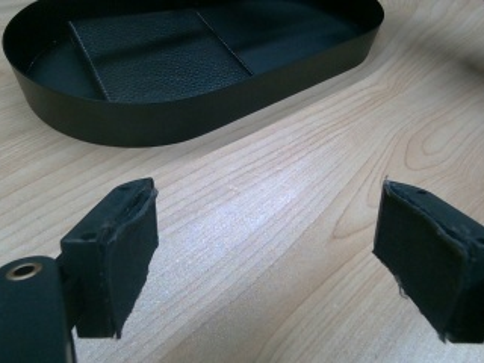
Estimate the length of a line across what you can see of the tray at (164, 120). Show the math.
Physical size ~ 21.6 cm
Edges: (15, 73), (341, 73)
Size in pixels = 341 - 15 = 326 px
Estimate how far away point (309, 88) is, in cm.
23.9
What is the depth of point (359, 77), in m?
0.26
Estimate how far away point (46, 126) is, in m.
0.19
